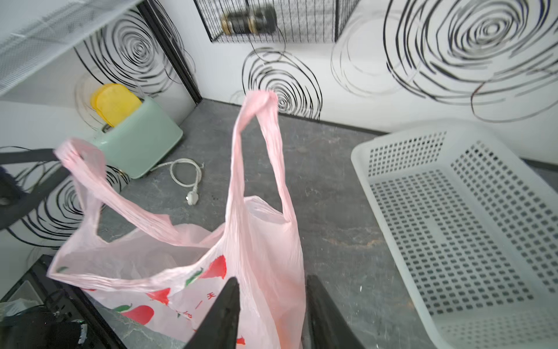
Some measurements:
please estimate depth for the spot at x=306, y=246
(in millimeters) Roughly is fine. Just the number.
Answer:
446
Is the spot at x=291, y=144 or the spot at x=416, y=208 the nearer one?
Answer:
spot at x=416, y=208
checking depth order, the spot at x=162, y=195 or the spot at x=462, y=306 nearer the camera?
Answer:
spot at x=462, y=306
